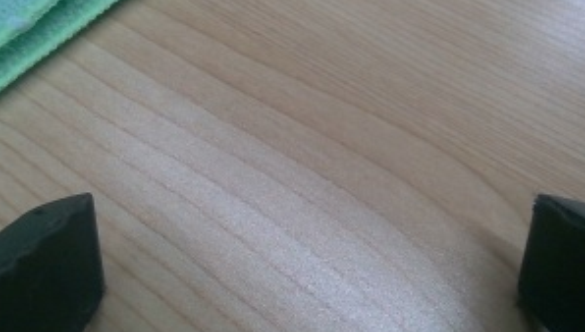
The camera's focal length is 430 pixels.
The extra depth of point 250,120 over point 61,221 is 4.7cm.
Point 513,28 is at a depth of 13.6cm.
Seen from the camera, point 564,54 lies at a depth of 13.2cm.
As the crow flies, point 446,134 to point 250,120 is 5.3cm.
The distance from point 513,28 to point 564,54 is 1.6cm.
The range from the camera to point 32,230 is 6.6cm.
